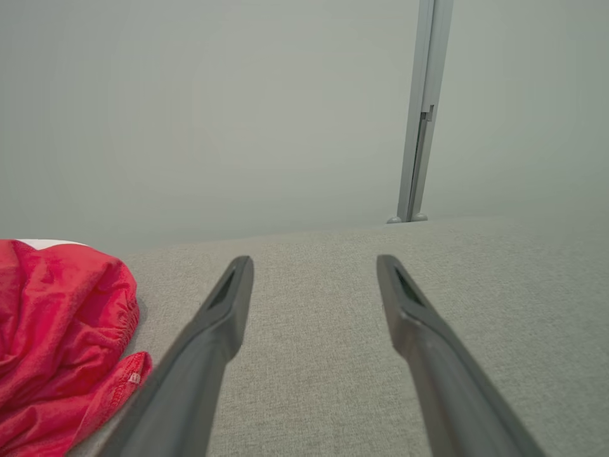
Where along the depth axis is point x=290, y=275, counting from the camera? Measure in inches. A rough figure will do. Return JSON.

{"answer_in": 14}

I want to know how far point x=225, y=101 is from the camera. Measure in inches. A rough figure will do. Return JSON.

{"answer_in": 25}

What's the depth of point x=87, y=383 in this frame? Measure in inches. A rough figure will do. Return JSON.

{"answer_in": 9}

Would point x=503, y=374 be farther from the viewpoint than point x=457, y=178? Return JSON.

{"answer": false}

